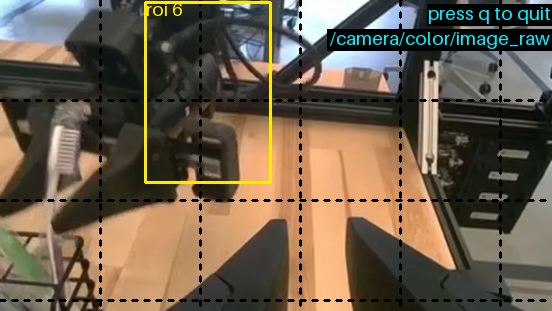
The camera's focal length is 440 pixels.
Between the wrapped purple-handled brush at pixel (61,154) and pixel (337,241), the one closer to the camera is the wrapped purple-handled brush at pixel (61,154).
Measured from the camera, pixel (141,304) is thirty-seven centimetres away.
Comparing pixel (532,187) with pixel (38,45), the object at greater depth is pixel (38,45).
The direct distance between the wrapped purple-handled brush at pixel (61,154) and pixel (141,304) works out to sixteen centimetres.
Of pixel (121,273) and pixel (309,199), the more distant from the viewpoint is pixel (309,199).
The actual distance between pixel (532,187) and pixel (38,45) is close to eighty-six centimetres.
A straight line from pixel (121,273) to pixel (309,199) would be twenty-one centimetres long.
